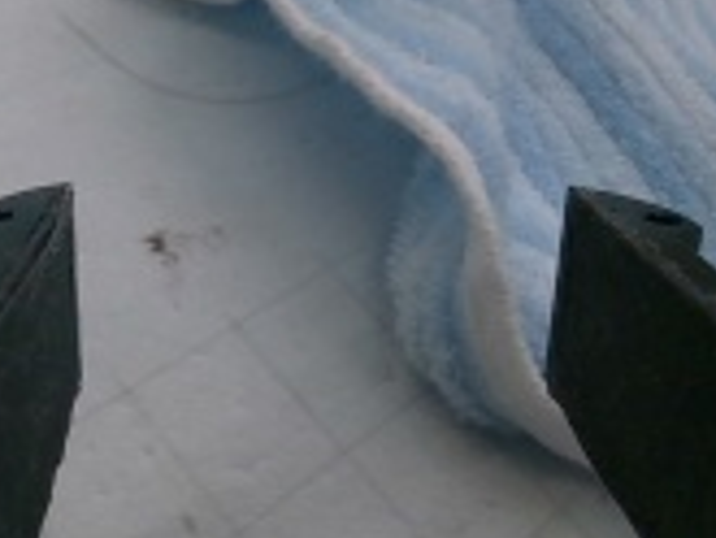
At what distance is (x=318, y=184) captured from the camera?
160 millimetres

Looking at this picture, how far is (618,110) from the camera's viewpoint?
17.8 cm

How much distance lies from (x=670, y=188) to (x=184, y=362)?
0.308ft

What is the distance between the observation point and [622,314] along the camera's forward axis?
0.302ft

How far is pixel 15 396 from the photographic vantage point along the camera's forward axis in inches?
2.97

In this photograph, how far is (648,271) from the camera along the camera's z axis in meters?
0.088

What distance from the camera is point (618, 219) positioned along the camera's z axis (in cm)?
9.6

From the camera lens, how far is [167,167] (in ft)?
0.501

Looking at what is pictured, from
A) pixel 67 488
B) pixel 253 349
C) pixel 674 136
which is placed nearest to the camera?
pixel 67 488

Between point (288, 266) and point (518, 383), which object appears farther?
point (288, 266)

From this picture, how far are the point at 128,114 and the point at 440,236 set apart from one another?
0.059 m

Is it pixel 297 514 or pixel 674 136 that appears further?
pixel 674 136

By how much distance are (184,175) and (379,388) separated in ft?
0.155

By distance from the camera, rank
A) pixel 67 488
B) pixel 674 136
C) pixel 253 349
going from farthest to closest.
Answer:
pixel 674 136 → pixel 253 349 → pixel 67 488

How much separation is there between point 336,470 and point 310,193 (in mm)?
50

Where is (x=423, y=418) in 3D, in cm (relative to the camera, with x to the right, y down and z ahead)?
(0.9, 2.1, 13.8)

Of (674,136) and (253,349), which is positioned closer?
(253,349)

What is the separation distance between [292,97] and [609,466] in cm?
9.9

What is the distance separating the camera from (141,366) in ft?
0.424

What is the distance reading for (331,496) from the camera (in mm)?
126

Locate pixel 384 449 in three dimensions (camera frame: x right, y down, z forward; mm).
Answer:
(3, 25, 133)

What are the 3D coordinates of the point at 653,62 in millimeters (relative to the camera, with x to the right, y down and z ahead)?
(54, -38, 181)
